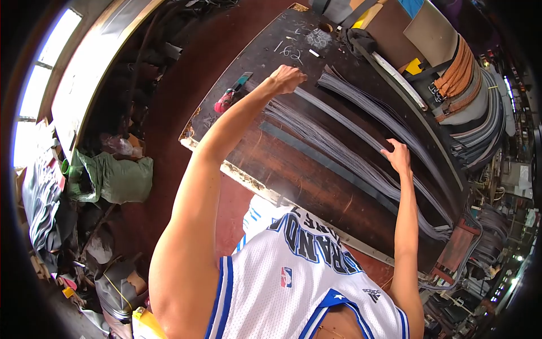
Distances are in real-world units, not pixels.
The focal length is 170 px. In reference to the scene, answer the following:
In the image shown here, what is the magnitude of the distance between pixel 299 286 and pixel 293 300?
2.8cm

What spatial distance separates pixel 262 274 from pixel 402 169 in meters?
0.495

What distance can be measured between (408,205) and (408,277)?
8.52 inches

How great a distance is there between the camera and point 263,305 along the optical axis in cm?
14.7

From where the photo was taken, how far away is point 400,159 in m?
0.434

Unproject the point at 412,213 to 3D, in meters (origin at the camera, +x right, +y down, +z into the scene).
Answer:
(0.383, 0.119, 0.345)

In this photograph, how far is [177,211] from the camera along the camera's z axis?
0.203 metres

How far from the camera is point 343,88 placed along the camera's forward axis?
516mm

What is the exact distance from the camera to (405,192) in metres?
0.393

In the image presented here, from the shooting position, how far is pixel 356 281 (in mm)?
226

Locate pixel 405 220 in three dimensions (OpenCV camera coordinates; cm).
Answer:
(35.8, 13.7, 34.8)

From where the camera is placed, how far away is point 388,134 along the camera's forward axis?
57.4 centimetres

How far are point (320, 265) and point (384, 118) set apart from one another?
56.2cm

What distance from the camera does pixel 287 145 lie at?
55.5cm

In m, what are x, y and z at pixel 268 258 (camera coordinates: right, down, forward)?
(-0.005, 0.121, 0.214)

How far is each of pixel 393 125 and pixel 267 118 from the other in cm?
47.6

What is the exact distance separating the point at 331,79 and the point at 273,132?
0.276m

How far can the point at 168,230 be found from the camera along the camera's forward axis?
17.4 centimetres
